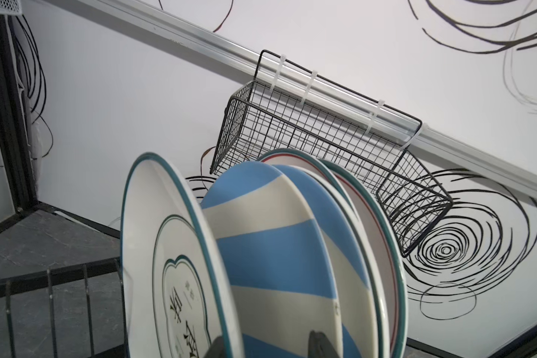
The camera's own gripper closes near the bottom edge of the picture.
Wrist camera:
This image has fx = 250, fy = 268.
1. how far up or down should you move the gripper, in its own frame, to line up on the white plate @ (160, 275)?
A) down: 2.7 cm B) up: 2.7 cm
A
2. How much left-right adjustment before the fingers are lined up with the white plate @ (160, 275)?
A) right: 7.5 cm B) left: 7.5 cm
B
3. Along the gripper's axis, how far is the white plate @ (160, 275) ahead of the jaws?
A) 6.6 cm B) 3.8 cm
A
